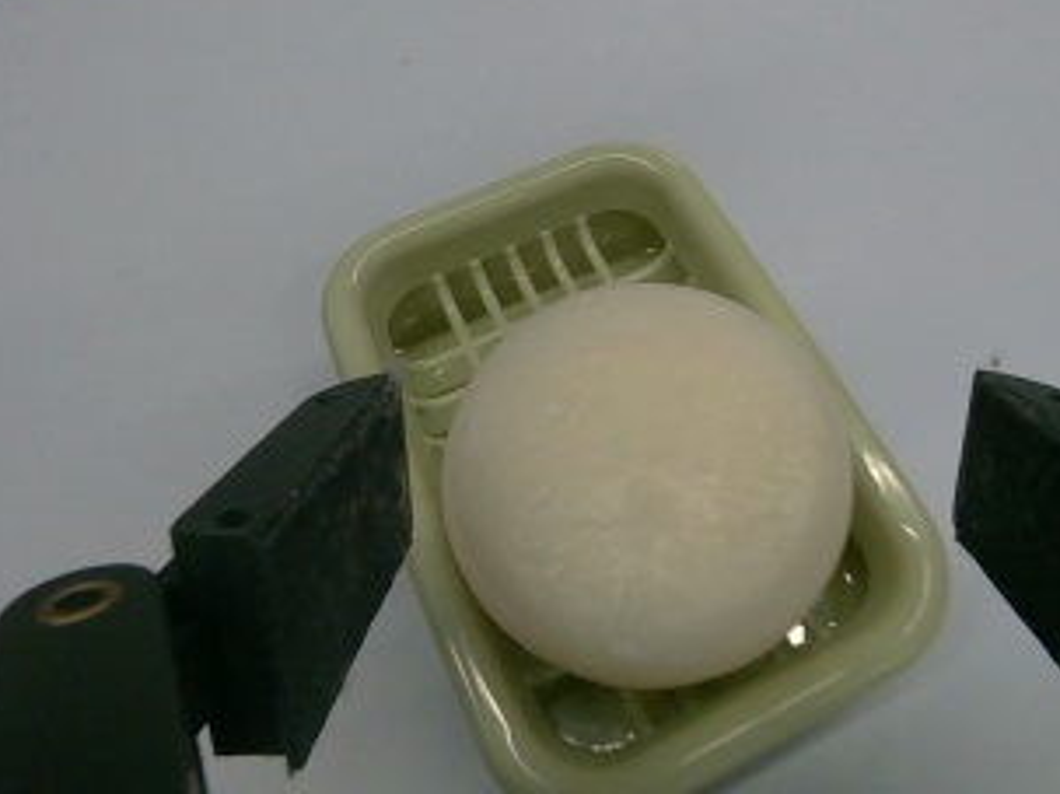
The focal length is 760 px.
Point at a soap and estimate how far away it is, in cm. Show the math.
Pixel: (648, 470)
Edges: (442, 486), (851, 486)
Size in pixels = 851 - 442 = 409 px
Actual size ≈ 6.4 cm
Distance = focal length · actual size / size in pixels = 760 · 6.4 / 409 = 11.9 cm
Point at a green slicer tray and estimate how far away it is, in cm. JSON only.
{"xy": [606, 218], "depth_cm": 17.6}
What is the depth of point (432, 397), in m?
0.162
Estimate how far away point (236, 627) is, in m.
0.065
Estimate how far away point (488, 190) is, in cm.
16.5
